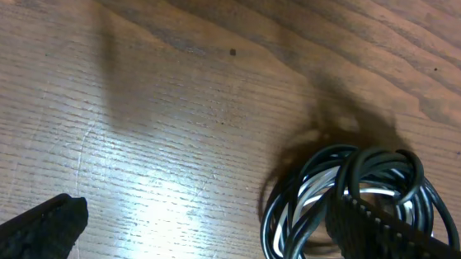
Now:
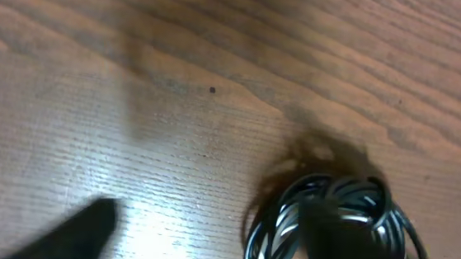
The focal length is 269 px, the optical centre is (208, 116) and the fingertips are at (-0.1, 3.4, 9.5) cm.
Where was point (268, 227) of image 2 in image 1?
[289, 197]
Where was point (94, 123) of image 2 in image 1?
[107, 85]
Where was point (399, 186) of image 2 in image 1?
[427, 161]
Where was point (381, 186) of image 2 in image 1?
[411, 158]
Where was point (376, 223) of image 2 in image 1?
[404, 198]
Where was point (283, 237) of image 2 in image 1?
[305, 209]
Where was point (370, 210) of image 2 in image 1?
[398, 184]
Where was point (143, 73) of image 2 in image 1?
[159, 33]
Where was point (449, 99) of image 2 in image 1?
out of view
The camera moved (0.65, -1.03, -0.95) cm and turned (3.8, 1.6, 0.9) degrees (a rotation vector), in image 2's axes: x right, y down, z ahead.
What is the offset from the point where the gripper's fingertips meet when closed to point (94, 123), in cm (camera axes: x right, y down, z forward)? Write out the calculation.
Same point in image 1: (107, 85)
Lens distortion: small
Without the rotation = (107, 85) rotated by (-3.8, -1.6, -0.9) degrees = (99, 104)
Shift in y = 104 − 123 = -19 px
Pixels from centre = 104 − 116 = -12 px
Depth = (focal length × move down − pixels from centre × move ahead) / shift = (269 × (-1.03) − (-12) × (-0.95)) / (-19) = (-277.07 − 11.4) / (-19) = -288.47 / (-19) = 15.2 cm
Right of the camera = (x − centre x) × depth / focal length = (94 − 208) × 15.2 / 269 = -6.4 cm
Down from the camera = (y − centre y) × depth / focal length = (123 − 116) × 15.2 / 269 = 0.4 cm
Offset = (right, down, depth) − fingertips = (-6.4, 0.4, 15.2) − (-0.1, 3.4, 9.5) = (-6.3, -3.0, 5.7) cm
If I closed now, would that point be between the fingertips? no
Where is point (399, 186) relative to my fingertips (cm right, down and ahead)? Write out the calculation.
Same point in image 1: (427, 161)
Lens distortion: small
Without the rotation = (427, 161) rotated by (-3.8, -1.6, -0.9) degrees = (418, 175)
Shift in x = 418 − 399 = 19 px
Pixels from centre = 418 − 208 = 210 px
Depth = (focal length × move right − pixels from centre × move ahead) / shift = (269 × 0.65 − 210 × (-0.95)) / 19 = (174.85 − (-199.5)) / 19 = 374.35 / 19 = 19.7 cm
Right of the camera ≈ 14.2 cm
Down from the camera ≈ 5.2 cm
Offset = (right, down, depth) − fingertips = (14.2, 5.2, 19.7) − (-0.1, 3.4, 9.5) = (14.3, 1.8, 10.2) cm
If I closed now, would that point be between the fingertips? no
